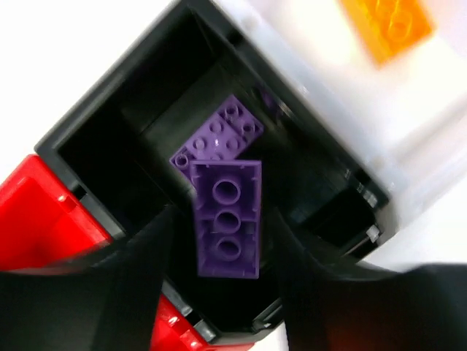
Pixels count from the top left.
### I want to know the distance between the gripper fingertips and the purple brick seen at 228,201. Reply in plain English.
Distance from the claw tips to the purple brick seen at 228,201 is estimated at 0.4 in.

